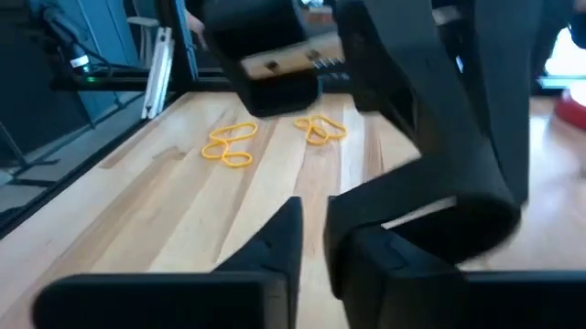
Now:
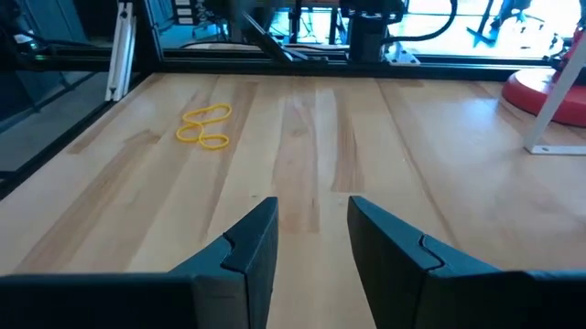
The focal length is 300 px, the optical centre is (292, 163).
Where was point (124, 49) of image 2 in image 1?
[160, 70]
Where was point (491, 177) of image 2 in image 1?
[538, 205]
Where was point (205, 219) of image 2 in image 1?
[220, 238]
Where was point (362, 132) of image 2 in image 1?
[390, 152]
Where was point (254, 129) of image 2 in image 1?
[278, 147]
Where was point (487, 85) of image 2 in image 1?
[536, 101]
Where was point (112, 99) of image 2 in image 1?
[147, 116]
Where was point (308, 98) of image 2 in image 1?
[335, 117]
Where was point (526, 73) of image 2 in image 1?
[583, 88]
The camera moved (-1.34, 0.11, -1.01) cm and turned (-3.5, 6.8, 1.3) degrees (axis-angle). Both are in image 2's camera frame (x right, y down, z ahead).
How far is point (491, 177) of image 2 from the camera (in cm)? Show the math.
Match in image 1: (538, 205)
Lens distortion: small
Corrected for the turn = (538, 205) rotated by (3.5, -6.8, -1.3) degrees = (483, 179)
Disparity in x = 483 - 491 = -8 px, too small to triangulate
Depth by eye ≈ 28.5 cm
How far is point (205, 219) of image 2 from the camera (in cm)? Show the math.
Match in image 1: (220, 238)
Lens distortion: small
Corrected for the turn = (220, 238) rotated by (3.5, -6.8, -1.3) degrees = (184, 223)
Disparity in x = 184 - 205 = -21 px
Pixels from centre = 184 - 292 = -108 px
Depth = (focal length * move right - pixels from centre * move ahead) / disparity = (300 * (-1.34) - (-108) * (-1.01)) / (-21) = (-402 - 109.08) / (-21) = -511.08 / (-21) = 24.3 cm
